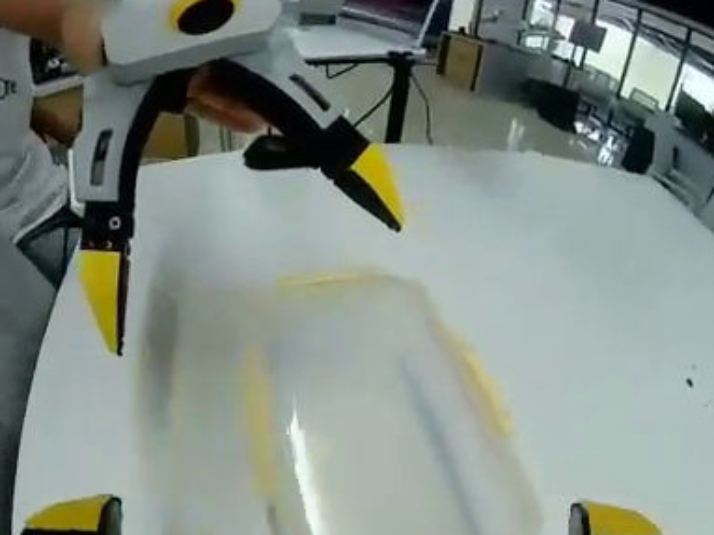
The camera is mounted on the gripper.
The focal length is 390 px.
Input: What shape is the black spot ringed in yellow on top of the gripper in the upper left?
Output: Round, like an oval
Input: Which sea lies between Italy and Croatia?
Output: The Adriatic Sea
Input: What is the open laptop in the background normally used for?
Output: It is normally used for computing tasks such as writing, browsing and running programs.
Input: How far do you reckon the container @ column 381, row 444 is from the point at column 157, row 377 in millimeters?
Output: 162 mm
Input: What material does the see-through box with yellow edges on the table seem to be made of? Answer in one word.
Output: Plastic
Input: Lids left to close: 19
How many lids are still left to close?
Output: There are 19 lids left to close.
